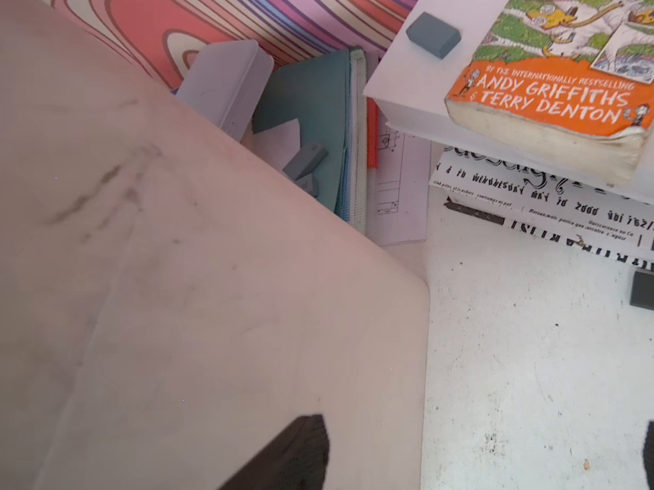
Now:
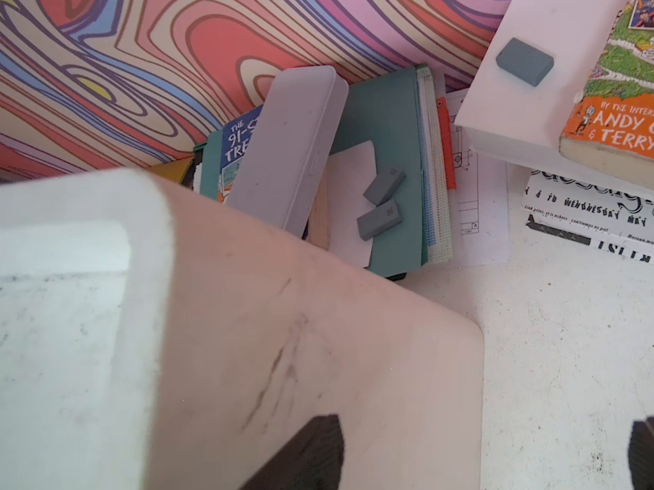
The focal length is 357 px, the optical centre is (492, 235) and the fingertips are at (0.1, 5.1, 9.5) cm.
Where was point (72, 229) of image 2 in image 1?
out of view
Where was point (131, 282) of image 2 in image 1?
out of view
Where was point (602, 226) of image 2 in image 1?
[505, 200]
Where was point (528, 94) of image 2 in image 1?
[434, 66]
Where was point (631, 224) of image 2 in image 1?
[534, 199]
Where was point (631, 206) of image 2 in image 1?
[536, 182]
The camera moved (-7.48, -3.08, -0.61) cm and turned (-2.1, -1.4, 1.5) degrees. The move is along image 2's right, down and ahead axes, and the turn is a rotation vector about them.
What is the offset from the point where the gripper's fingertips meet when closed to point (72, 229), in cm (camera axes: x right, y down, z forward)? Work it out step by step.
Same point in image 1: out of view, so can't triangulate
Depth by eye ≈ 9.8 cm
Right of the camera = (x − centre x) × depth / focal length = (72 − 492) × 9.8 / 357 = -11.5 cm
Down from the camera = (y − centre y) × depth / focal length = (229 − 235) × 9.8 / 357 = -0.2 cm
From the fingertips = (right, down, depth) − fingertips = (-11.5, -0.2, 9.8) − (0.1, 5.1, 9.5) = (-11.6, -5.3, 0.3) cm
Would the fingertips close on that exact spot? no
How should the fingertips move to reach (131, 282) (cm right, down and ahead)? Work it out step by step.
Same point in image 1: out of view, so can't triangulate
Depth by eye ≈ 8.4 cm
Right of the camera = (x − centre x) × depth / focal length = (131 − 492) × 8.4 / 357 = -8.5 cm
Down from the camera = (y − centre y) × depth / focal length = (282 − 235) × 8.4 / 357 = 1.1 cm
From the fingertips = (right, down, depth) − fingertips = (-8.5, 1.1, 8.4) − (0.1, 5.1, 9.5) = (-8.6, -4.0, -1.1) cm
Would the fingertips close on that exact spot? no
